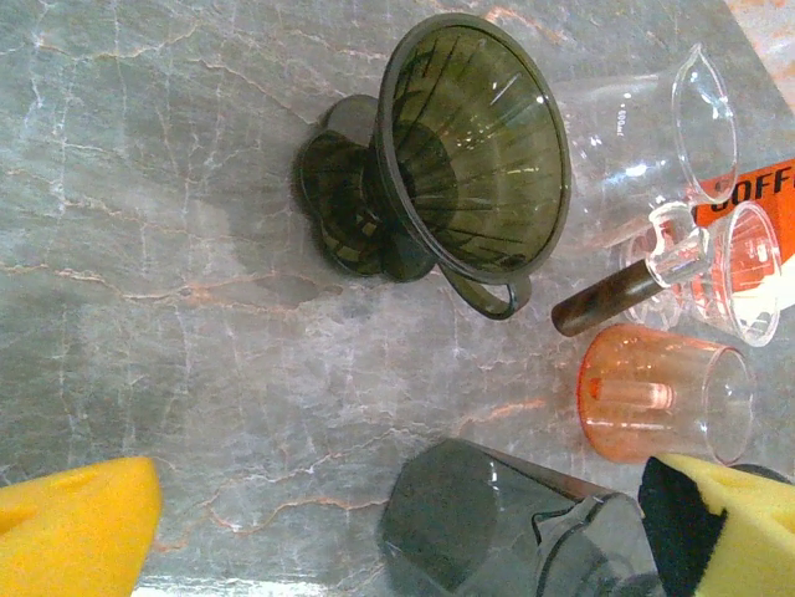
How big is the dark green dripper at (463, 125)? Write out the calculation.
True span ≈ 12.1 cm
Edges: (390, 276), (507, 36)
Span in the image = √((507 − 390)² + (276 − 36)²) = 267 px
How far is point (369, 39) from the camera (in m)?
0.262
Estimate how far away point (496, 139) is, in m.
0.231
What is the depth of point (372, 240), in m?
0.246
